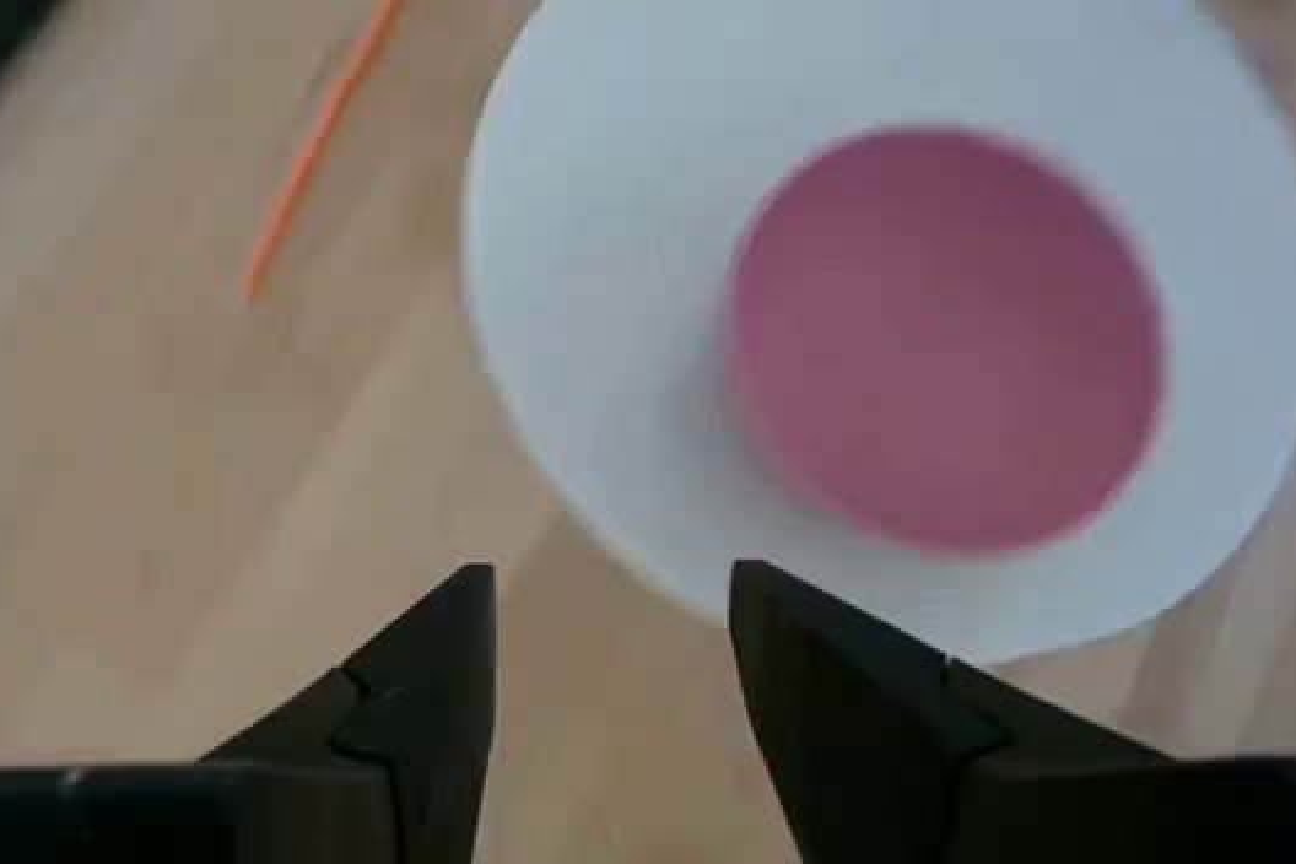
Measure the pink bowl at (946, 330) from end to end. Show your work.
Physical size ≈ 14.2 cm
Edges: (947, 131), (947, 548)
Apparent size = 548 - 131 = 417 px
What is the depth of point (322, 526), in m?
0.312
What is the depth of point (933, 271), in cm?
30.8
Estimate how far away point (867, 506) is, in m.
0.256
